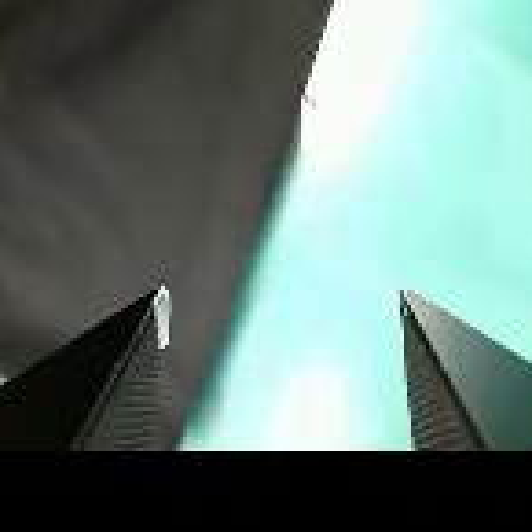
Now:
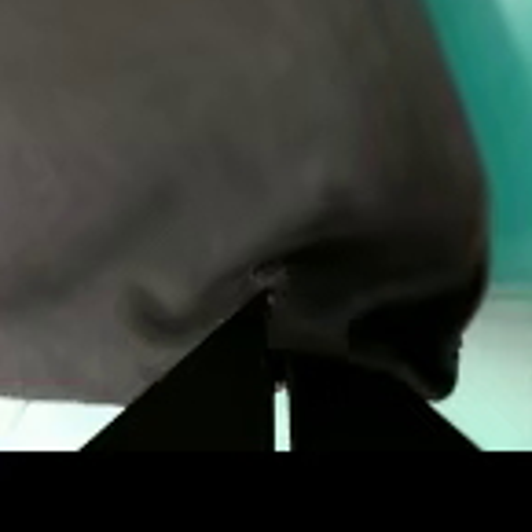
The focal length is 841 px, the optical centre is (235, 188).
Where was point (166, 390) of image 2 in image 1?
on the gripper
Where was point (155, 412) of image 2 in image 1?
on the gripper
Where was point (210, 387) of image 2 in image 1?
on the gripper
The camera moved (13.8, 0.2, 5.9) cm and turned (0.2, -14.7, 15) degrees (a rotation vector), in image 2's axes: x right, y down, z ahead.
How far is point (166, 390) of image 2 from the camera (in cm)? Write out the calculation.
In image 1: it moves with the camera, so can't triangulate
Estimated depth ~ 12.0 cm
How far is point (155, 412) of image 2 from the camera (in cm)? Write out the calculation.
In image 1: it moves with the camera, so can't triangulate
Estimated depth ~ 11.2 cm
